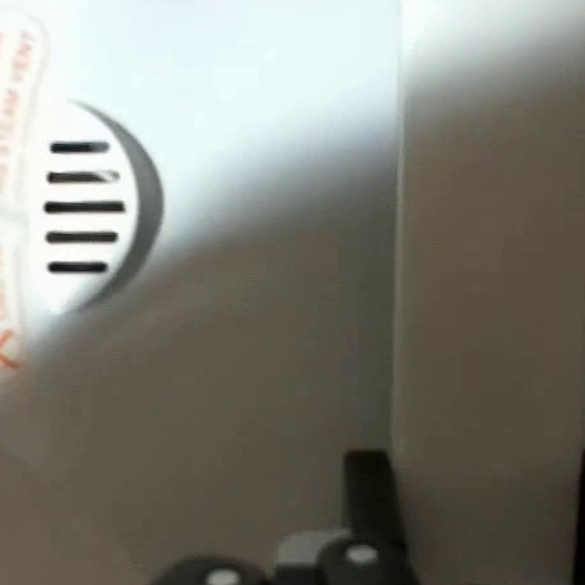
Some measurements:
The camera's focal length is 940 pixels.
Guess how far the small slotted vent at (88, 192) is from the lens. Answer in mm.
around 184 millimetres
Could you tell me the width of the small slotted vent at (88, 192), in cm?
around 1.9 centimetres
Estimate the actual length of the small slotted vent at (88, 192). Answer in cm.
around 3.7 centimetres
